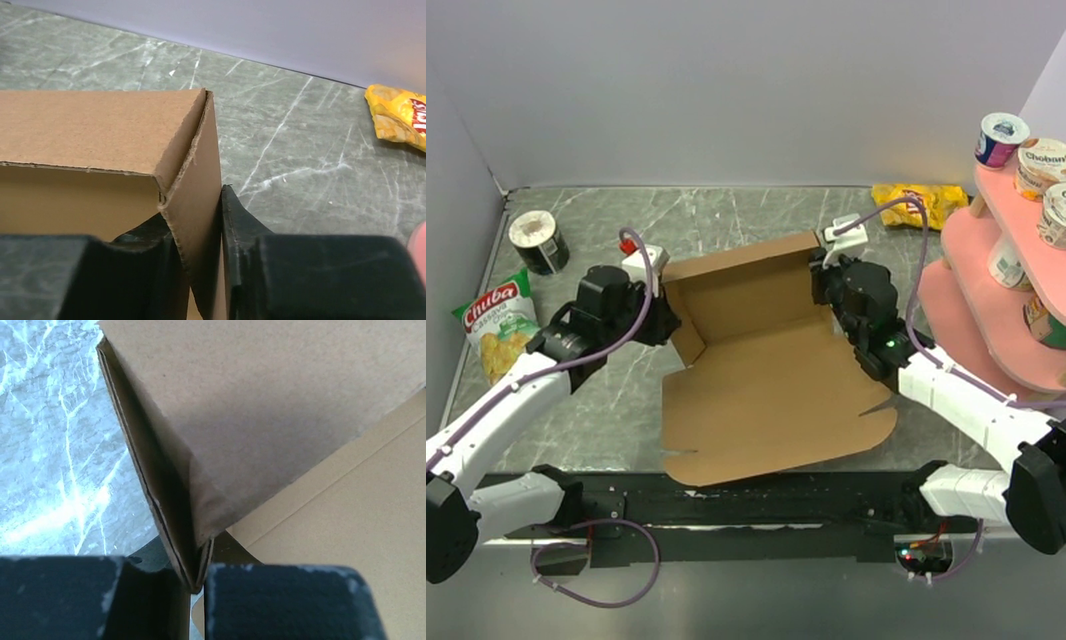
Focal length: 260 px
Prompt: Need to know: does aligning with the yellow snack bag at [399, 120] require a leftward move of the jaws? Return JSON.
Response: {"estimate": false}

Prompt: Along the line the hand is pointing, how far ahead of the fingertips does the yellow snack bag at [399, 120] lie? Answer in millimetres. Return JSON.
Response: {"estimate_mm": 252}

